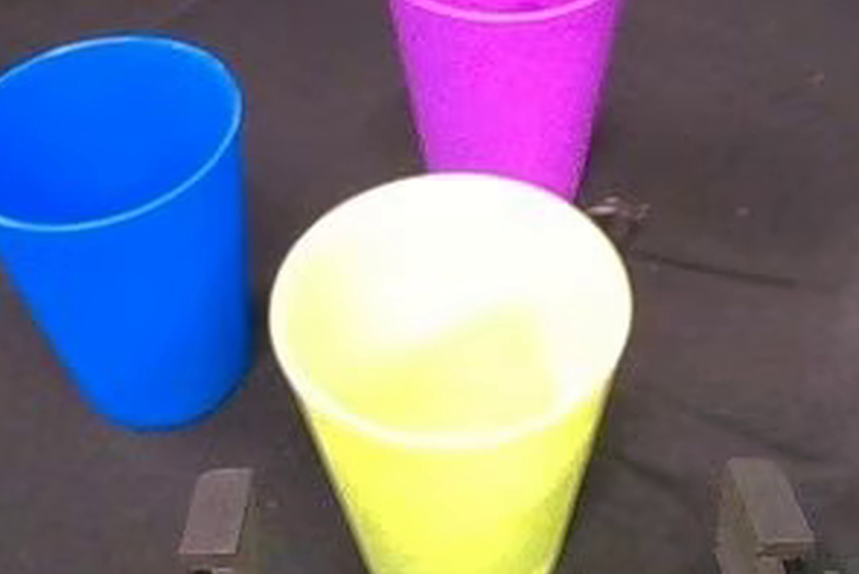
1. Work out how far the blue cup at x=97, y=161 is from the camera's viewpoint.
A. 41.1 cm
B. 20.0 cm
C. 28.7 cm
C
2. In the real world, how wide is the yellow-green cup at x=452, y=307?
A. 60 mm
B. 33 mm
A
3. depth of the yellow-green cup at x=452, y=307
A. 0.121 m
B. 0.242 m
B
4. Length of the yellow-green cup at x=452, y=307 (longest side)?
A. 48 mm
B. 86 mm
B
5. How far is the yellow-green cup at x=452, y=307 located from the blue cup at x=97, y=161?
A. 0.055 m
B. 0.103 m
B
